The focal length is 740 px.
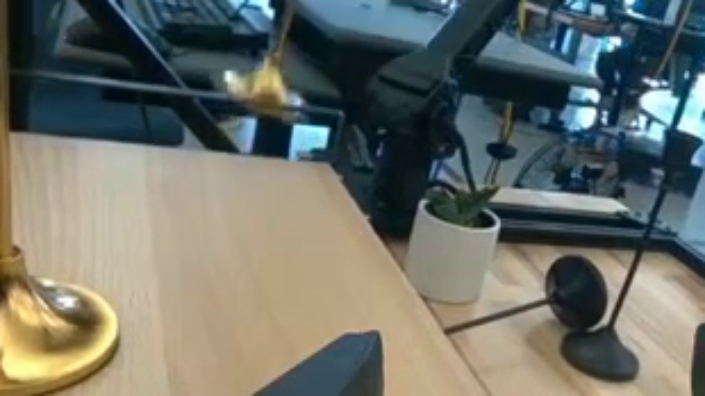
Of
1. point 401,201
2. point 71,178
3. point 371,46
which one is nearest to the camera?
point 71,178

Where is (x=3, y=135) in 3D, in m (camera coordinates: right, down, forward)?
(-0.097, -0.017, 0.229)

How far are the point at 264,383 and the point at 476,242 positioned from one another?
422 mm

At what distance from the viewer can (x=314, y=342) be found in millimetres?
277

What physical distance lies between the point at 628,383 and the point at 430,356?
0.367 metres

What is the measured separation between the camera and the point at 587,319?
24.67 inches

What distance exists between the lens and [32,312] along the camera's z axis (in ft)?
0.814

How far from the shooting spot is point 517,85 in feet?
3.820

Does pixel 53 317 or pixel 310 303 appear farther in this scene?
pixel 310 303

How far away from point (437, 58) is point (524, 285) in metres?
0.249

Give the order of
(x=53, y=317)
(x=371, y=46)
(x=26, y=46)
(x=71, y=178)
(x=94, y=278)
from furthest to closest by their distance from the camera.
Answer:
1. (x=371, y=46)
2. (x=26, y=46)
3. (x=71, y=178)
4. (x=94, y=278)
5. (x=53, y=317)

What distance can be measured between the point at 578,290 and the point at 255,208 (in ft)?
1.154

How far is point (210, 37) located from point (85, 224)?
2.681ft

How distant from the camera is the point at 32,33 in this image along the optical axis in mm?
627

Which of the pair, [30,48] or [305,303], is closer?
[305,303]

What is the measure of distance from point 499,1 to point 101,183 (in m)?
0.518

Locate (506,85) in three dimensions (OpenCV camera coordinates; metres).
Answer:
(0.246, -0.179, 1.159)

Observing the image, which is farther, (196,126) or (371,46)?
(371,46)

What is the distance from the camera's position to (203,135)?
2.263 feet

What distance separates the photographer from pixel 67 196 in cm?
36.2

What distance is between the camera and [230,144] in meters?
0.696

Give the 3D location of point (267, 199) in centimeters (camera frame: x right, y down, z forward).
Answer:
(-4.3, 0.1, 40.5)

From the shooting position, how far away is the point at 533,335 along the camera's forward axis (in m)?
0.629
